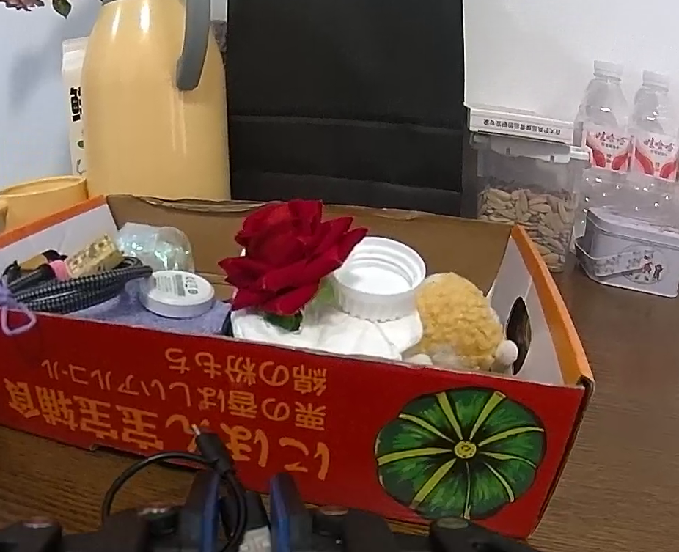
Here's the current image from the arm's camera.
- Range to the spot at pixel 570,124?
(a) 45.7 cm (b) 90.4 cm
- a
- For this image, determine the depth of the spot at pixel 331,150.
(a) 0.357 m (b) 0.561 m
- b
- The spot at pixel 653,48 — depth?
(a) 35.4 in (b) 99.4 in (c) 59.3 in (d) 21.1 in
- d
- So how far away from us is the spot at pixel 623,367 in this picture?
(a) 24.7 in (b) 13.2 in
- b
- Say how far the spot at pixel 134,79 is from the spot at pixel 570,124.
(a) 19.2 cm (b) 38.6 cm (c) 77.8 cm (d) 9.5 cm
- b
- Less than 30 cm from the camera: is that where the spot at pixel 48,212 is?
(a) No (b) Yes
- a
